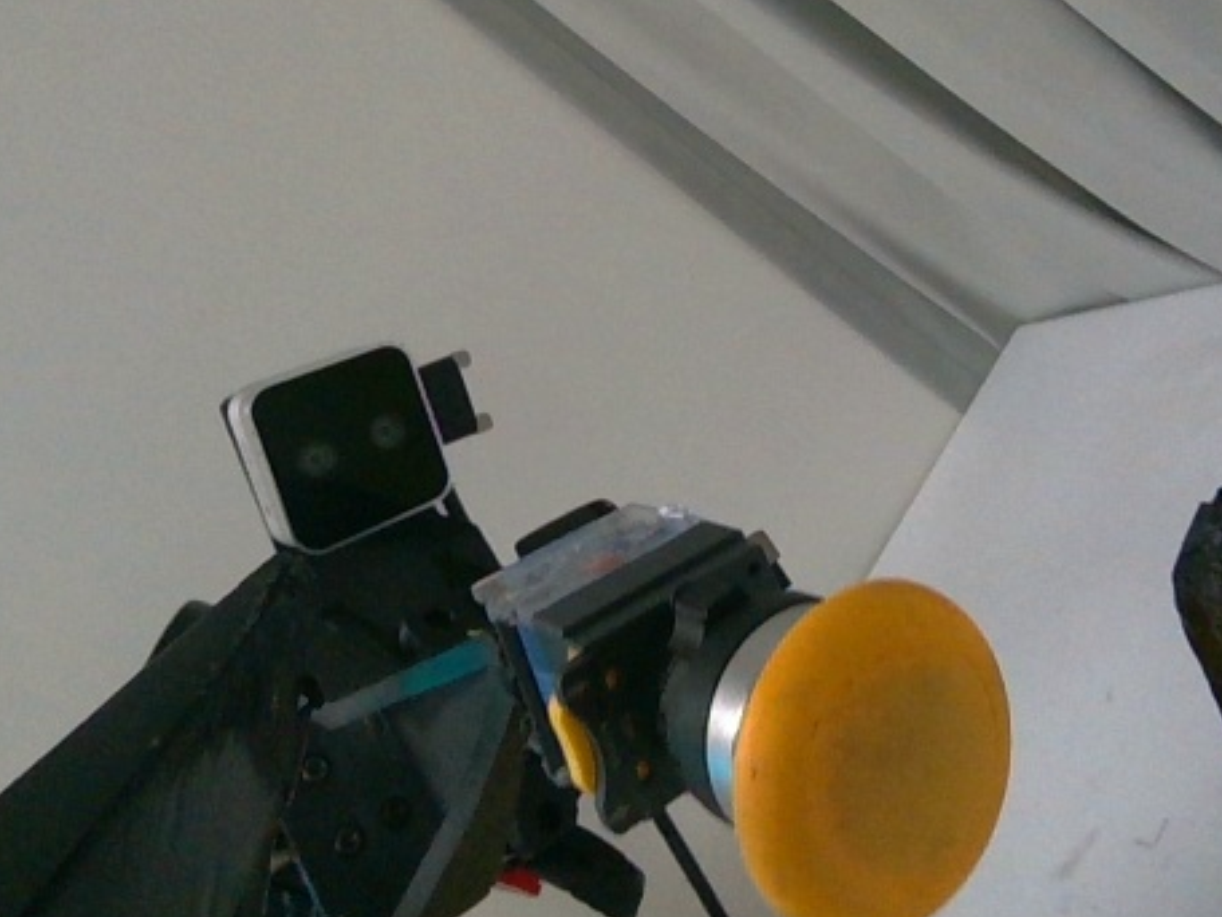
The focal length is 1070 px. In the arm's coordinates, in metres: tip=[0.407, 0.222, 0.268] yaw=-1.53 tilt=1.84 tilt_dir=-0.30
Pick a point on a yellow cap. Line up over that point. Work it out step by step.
Yellow cap: pixel (872, 754)
Where the gripper would land: below the image
Error right in the image ≈ -0.013 m
Error up in the image ≈ 0.040 m
Image right, in the arm's axes = (cos(yaw), sin(yaw)) = (cos(-1.53), sin(-1.53)) = (0.041, -0.999)
Image up, in the arm's axes = (-sin(yaw), cos(yaw)) = (0.999, 0.041)
Move = error right · image right + error up · image up = -0.013 · (0.041, -0.999) + 0.040 · (0.999, 0.041) = (0.039, 0.015) m
Goal = tip + move = (0.407, 0.222) + (0.039, 0.015) = (0.446, 0.237) m
Length of the move = √(0.039² + 0.015²) = 0.042 m
Lined up before the move (within 0.02 m)? 0.042 ≥ 0.02, so no
